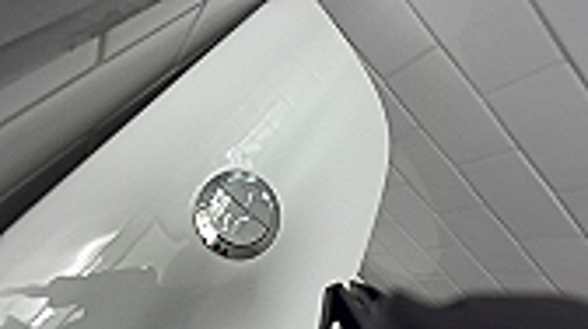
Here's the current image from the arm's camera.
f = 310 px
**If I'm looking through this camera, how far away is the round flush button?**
8.3 inches

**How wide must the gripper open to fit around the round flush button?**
2.3 inches

